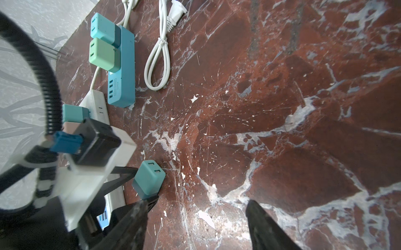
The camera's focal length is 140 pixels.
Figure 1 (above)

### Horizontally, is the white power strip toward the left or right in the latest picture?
Left.

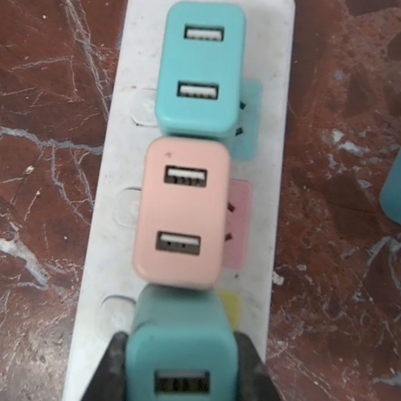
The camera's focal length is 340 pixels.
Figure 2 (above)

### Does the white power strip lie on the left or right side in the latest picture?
Right.

